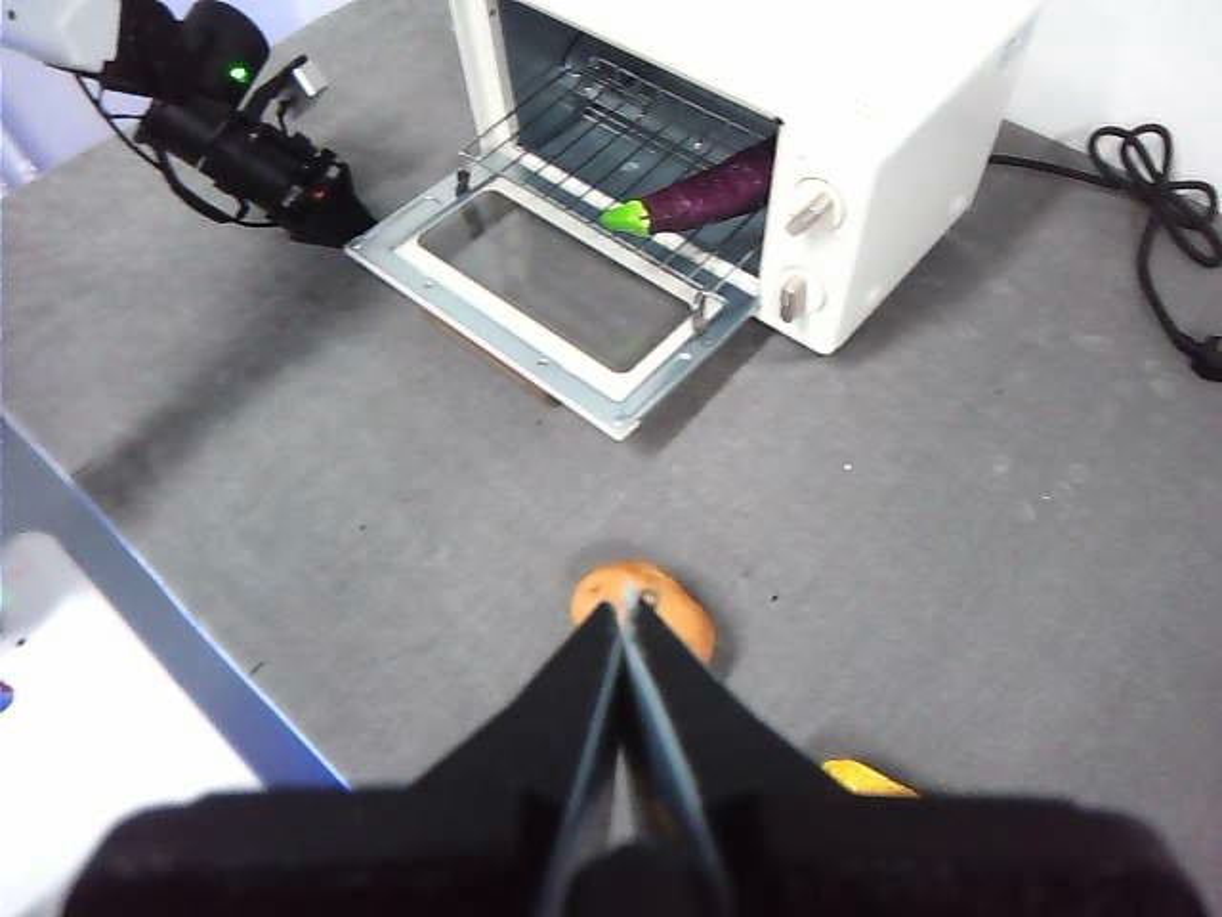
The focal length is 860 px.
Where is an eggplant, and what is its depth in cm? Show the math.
Position in the image: (709, 193)
Edges: (686, 177), (706, 225)
Span in pixels = √((706 − 686)² + (225 − 177)²) = 52 px
Actual span ≈ 3.5 cm
Distance from the camera = focal length × actual span ÷ span in pixels = 860 × 3.5 ÷ 52 = 57.9 cm
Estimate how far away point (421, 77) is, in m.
0.864
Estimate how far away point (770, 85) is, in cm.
50.9
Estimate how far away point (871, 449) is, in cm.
61.6
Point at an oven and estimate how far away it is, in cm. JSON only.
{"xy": [915, 96], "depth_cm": 50.1}
